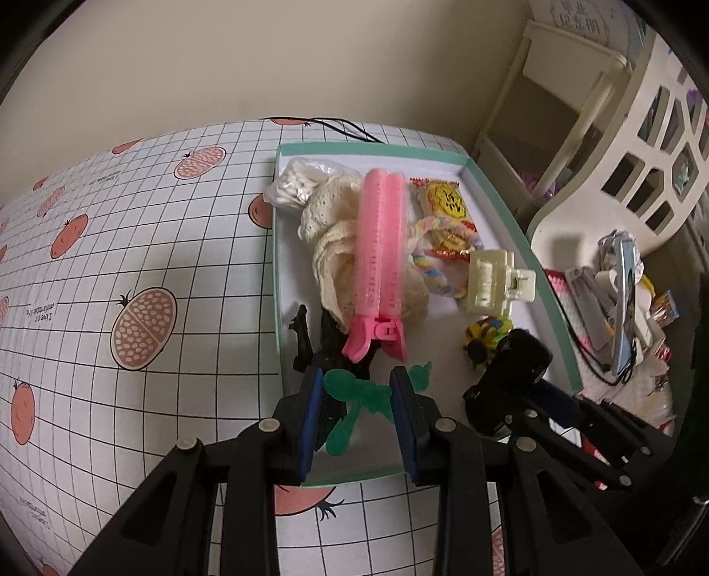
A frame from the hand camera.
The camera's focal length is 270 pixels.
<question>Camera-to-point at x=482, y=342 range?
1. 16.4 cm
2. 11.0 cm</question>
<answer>1</answer>
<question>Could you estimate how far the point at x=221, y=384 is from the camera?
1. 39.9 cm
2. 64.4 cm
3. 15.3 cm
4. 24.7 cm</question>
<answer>3</answer>
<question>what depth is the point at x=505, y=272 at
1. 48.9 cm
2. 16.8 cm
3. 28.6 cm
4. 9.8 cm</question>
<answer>2</answer>
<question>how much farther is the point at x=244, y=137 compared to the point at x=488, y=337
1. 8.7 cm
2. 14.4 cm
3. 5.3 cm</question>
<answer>2</answer>
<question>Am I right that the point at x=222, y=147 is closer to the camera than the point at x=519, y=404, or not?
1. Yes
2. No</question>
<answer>2</answer>
